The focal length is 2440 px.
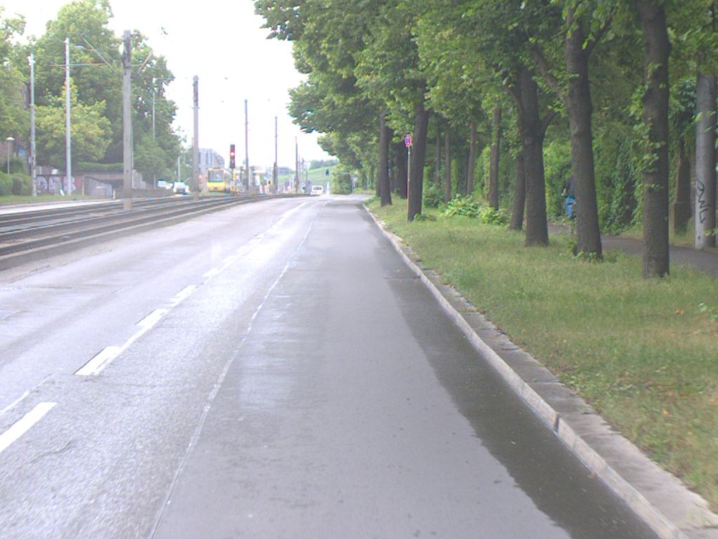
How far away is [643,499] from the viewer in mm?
11294

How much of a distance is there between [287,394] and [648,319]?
5.72m

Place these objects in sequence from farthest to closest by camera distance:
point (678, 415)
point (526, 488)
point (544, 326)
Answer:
point (544, 326) > point (678, 415) > point (526, 488)

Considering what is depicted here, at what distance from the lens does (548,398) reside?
1639cm

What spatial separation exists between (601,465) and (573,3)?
1929 centimetres

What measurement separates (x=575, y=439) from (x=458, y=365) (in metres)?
5.69

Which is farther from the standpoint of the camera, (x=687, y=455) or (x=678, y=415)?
(x=678, y=415)

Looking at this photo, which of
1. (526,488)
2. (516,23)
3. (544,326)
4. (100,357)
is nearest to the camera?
(526,488)

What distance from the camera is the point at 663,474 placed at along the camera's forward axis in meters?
11.9

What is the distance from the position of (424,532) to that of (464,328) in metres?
14.4

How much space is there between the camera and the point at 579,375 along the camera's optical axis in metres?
17.5

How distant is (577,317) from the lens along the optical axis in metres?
22.5

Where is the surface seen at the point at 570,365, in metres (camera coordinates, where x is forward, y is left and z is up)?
(18.18, -1.56, -0.71)

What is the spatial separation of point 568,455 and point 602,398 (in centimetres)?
220

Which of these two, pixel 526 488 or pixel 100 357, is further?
pixel 100 357

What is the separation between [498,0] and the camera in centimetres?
3834

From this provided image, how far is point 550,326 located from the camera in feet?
71.1

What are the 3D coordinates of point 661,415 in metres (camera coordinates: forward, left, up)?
(13.85, -1.71, -0.82)

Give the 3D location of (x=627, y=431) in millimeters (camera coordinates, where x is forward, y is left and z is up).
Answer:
(13729, -1504, -898)

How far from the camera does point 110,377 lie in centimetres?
1841

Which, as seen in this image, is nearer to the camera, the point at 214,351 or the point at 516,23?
the point at 214,351

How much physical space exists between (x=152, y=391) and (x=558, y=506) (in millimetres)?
6473

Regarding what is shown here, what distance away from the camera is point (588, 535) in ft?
34.3
